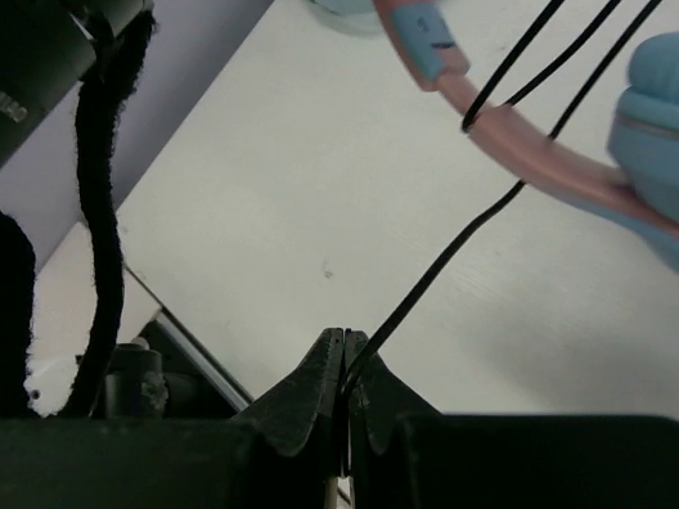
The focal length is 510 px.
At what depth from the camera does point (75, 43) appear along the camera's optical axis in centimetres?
7.1

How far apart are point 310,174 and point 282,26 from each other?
0.204 m

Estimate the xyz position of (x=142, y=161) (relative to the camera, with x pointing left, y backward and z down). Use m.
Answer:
(0.255, -0.658, -0.120)

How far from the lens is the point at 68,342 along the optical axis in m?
0.584

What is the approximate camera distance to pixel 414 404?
0.088 metres

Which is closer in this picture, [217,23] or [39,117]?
[39,117]

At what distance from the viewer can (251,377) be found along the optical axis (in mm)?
490

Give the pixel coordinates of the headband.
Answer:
[515, 143]

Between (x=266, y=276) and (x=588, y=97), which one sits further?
(x=266, y=276)

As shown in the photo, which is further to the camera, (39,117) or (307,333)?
(307,333)

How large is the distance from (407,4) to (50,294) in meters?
0.614

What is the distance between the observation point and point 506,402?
40.0 cm

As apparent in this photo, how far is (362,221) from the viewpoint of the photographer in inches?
19.42

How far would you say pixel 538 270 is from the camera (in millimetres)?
420

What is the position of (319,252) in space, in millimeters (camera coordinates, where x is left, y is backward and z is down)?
(19, -501, -2)

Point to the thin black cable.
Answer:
(443, 258)

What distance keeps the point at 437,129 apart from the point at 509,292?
17.4 cm

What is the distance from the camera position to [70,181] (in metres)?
0.601

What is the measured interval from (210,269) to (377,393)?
0.475m
